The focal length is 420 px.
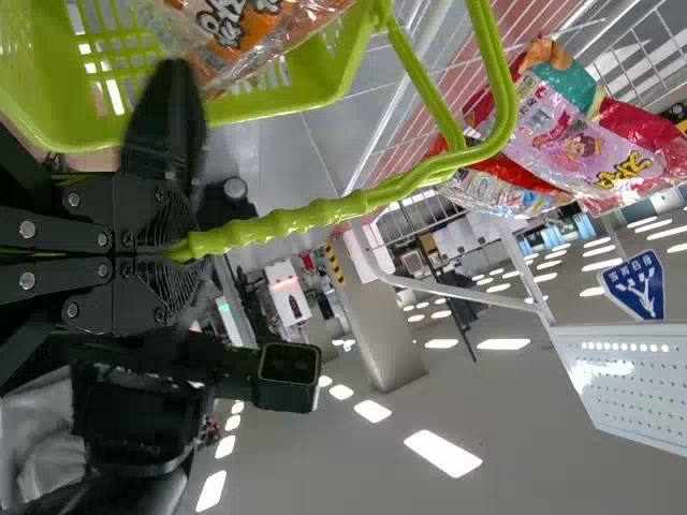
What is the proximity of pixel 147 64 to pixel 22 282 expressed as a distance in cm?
27.8

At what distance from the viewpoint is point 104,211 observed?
5.07 inches

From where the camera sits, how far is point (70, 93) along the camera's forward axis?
11.86 inches

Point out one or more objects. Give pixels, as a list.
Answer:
- basket handle (322,212)

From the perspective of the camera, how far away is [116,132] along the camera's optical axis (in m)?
0.32

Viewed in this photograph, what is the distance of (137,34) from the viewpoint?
31.2 cm

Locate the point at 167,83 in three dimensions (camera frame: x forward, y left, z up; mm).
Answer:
(205, 85, 83)

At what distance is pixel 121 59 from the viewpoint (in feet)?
1.03

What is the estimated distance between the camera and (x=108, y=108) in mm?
320

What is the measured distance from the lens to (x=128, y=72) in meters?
0.32

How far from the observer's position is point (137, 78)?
321mm

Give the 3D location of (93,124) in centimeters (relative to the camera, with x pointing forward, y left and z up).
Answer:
(31.0, 18.5, 9.5)
